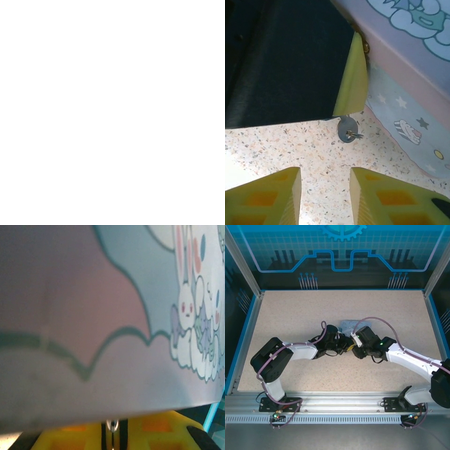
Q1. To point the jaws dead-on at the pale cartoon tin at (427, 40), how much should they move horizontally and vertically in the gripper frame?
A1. Right by 3.7 centimeters and up by 5.9 centimeters

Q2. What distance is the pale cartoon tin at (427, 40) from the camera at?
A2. 7.5 centimeters

